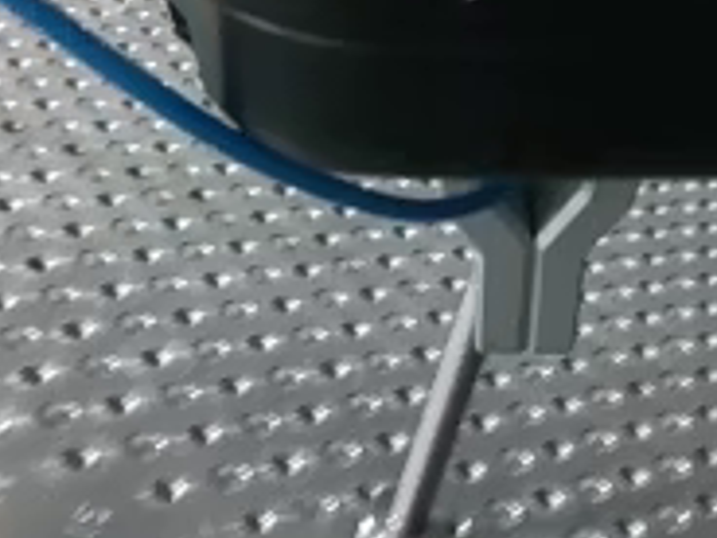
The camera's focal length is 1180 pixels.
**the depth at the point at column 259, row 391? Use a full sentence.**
The point at column 259, row 391 appears at a camera distance of 290 mm.

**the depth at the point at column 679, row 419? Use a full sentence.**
The point at column 679, row 419 appears at a camera distance of 326 mm.

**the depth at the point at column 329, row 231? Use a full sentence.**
The point at column 329, row 231 appears at a camera distance of 361 mm.

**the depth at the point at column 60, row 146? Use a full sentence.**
The point at column 60, row 146 appears at a camera distance of 366 mm.

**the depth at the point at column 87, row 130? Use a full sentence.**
The point at column 87, row 130 appears at a camera distance of 378 mm.

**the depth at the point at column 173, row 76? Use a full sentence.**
The point at column 173, row 76 appears at a camera distance of 425 mm.

